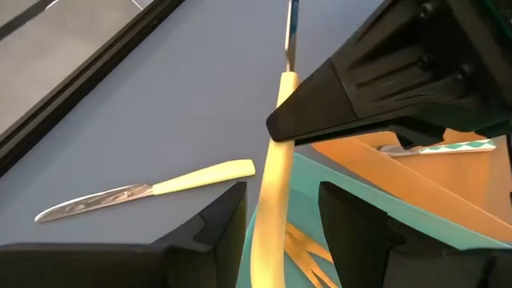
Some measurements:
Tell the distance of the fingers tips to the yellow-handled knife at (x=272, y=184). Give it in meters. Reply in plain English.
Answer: About 0.009 m straight-line.
